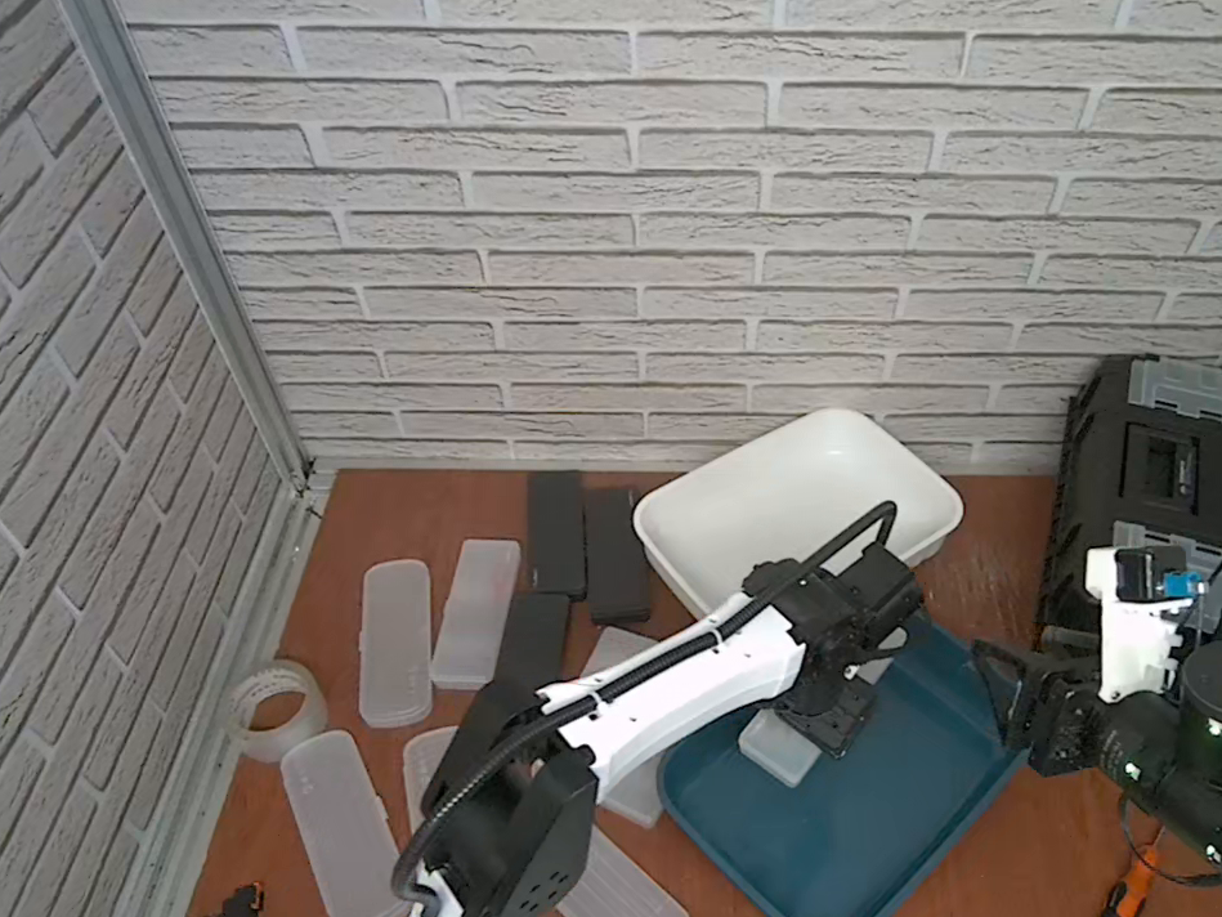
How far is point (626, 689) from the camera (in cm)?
55.2
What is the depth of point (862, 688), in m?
0.799
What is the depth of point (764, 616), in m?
0.624
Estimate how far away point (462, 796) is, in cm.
46.7
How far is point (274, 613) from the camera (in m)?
1.108
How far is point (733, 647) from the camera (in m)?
0.600
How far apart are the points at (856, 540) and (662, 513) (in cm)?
47.2
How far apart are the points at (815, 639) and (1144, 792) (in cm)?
21.3
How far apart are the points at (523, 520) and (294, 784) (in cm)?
41.0
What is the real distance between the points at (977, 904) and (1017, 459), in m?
0.633
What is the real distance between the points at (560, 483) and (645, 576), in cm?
20.1
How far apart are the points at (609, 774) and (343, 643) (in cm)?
63.4
